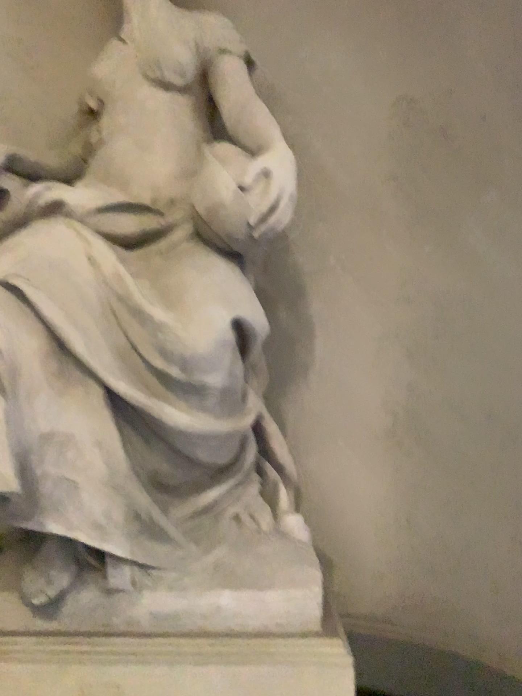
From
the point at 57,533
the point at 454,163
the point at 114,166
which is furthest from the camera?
the point at 454,163

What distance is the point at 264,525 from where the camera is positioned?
7.47ft

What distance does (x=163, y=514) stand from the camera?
2.04 meters

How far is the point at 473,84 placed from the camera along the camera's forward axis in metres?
2.52

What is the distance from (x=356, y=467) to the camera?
2.77m

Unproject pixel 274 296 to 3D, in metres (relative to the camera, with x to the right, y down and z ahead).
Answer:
(0.07, -0.26, 3.02)

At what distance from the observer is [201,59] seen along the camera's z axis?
8.46 feet

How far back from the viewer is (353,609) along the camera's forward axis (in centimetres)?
272

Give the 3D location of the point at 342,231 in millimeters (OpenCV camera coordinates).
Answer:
(405, -578, 2924)

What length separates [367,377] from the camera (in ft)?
9.14

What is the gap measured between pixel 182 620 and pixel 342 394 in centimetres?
132

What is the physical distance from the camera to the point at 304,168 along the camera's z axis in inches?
120

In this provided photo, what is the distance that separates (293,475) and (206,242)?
1201 mm

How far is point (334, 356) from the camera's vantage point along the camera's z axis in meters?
2.87

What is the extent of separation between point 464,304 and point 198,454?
1289 mm

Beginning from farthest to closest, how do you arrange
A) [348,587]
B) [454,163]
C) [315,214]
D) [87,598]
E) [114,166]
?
[315,214]
[348,587]
[454,163]
[114,166]
[87,598]

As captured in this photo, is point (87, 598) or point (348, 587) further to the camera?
point (348, 587)

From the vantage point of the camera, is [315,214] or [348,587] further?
[315,214]

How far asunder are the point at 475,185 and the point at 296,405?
1307 millimetres

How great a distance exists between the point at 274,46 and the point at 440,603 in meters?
2.91

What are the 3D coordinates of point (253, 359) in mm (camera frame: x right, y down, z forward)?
(-38, 52, 2365)

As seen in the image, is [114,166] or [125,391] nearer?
[125,391]

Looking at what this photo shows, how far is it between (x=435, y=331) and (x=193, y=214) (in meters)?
1.23
